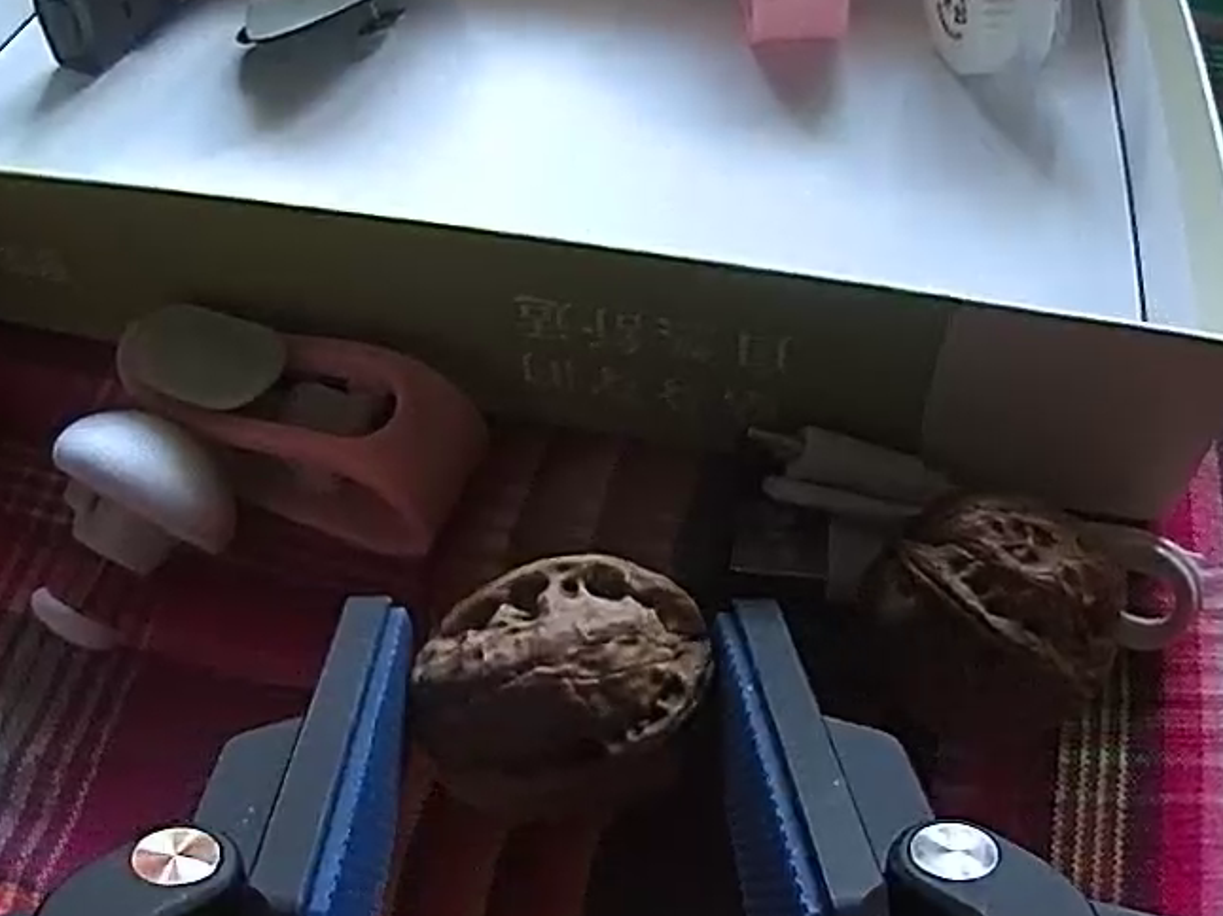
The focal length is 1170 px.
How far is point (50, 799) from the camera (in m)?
0.13
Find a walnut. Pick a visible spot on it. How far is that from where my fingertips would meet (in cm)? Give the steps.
Where the fingertips would meet: at (557, 660), depth ≈ 12.9 cm
Walnut: at (559, 676), depth ≈ 10.9 cm
Ahead = object depth − fingertip depth = 10.9 − 12.9 = -2.0 cm
Right of the fingertips ≈ 0.0 cm
Down from the fingertips ≈ -0.4 cm
Straight-line distance = √(ahead² + right² + down²) = √((-2.0)² + 0.0² + (-0.4)²) = 2.0 cm
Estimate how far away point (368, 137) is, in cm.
20.4
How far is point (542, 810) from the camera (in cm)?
11.3
